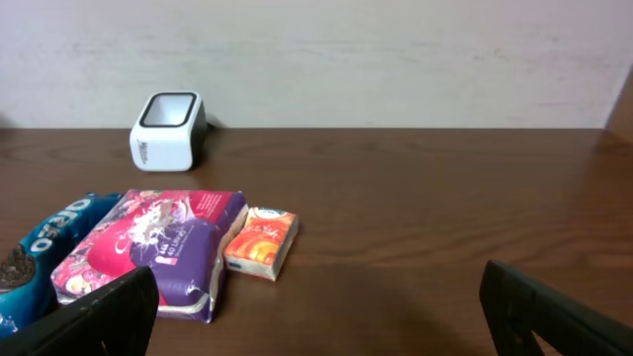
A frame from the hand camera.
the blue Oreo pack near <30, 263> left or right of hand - left
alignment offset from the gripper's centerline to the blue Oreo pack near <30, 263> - 23.7 cm to the left, then 10.4 cm down
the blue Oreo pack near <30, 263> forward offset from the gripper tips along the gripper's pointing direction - 13.7 cm
